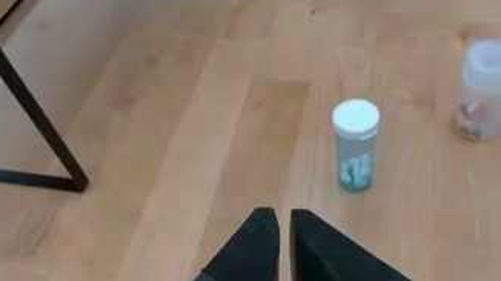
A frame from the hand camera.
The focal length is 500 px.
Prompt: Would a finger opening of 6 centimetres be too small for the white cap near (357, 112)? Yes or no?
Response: No.

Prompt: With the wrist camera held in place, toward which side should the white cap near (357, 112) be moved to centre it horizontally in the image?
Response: left

